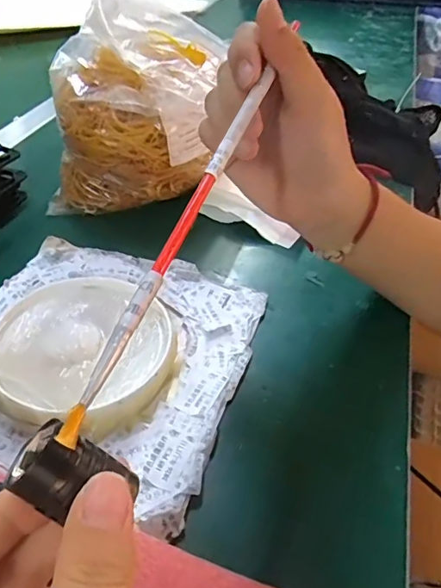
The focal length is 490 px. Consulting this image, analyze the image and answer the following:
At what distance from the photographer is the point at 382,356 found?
0.351m

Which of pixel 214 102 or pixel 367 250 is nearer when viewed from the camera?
pixel 214 102

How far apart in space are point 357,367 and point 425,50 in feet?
7.352

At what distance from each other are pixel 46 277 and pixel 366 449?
26.7cm

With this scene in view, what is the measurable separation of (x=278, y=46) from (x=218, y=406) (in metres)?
0.205

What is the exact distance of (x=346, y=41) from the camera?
915 millimetres

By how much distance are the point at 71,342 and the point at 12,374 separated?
1.61 inches

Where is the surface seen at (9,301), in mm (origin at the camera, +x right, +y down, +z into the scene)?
(-162, 6, 368)

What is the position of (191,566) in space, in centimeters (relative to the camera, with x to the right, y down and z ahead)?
(-1.4, 12.8, 23.1)

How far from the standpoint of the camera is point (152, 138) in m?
0.423

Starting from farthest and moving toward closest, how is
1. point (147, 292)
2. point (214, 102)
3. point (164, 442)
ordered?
point (164, 442)
point (214, 102)
point (147, 292)

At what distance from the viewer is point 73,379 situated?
0.305 meters

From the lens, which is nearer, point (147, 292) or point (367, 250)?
point (147, 292)

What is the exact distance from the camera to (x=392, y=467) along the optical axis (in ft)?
0.937

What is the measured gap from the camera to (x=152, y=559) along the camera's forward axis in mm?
231

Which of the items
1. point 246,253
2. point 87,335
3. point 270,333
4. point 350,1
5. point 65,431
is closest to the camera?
point 65,431

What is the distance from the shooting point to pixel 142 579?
0.225 meters

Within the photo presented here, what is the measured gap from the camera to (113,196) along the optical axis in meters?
0.456

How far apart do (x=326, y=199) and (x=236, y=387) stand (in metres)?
0.131

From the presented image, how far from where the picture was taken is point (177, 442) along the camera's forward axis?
28.6 centimetres

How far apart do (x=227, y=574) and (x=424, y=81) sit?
1.651 meters

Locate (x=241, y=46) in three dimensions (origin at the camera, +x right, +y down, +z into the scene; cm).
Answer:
(1.0, -11.9, 23.5)

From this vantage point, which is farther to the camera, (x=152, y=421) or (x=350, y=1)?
(x=350, y=1)
